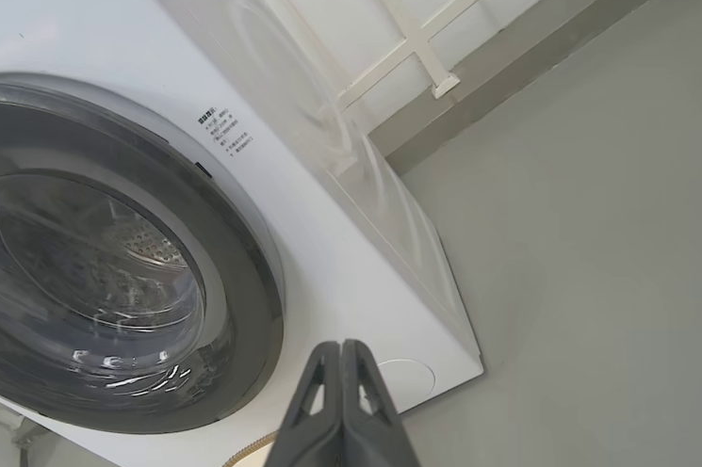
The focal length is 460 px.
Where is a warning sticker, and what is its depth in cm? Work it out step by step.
Location: (220, 121)
Edge pixels: (207, 109), (243, 149)
Size in pixels = √((243 − 207)² + (149 − 109)²) = 54 px
Physical size ≈ 4.5 cm
Distance = focal length × physical size ÷ size in pixels = 460 × 4.5 ÷ 54 = 38.3 cm
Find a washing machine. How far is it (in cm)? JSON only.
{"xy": [52, 170], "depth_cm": 40.0}
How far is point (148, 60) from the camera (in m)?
0.376
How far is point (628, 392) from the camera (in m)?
0.477
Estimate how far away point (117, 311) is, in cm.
58.5
